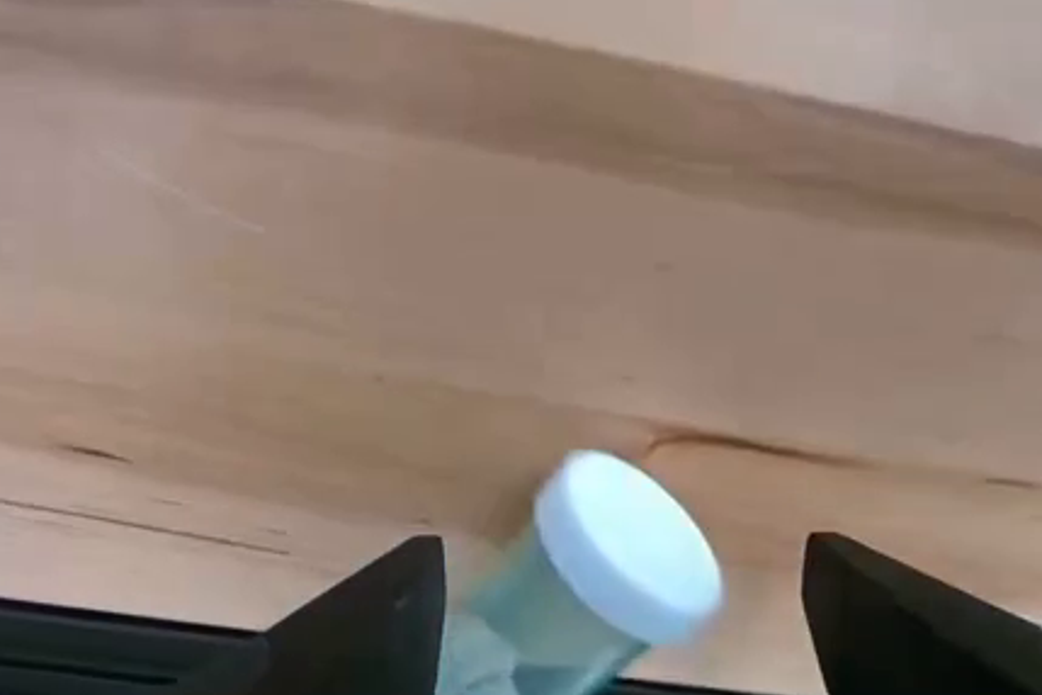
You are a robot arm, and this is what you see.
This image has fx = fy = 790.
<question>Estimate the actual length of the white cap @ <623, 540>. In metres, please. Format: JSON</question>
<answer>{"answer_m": 0.028}</answer>
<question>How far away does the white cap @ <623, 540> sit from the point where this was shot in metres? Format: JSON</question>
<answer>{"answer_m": 0.106}</answer>
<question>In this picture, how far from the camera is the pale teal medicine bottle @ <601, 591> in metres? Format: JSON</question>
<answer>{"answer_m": 0.105}</answer>
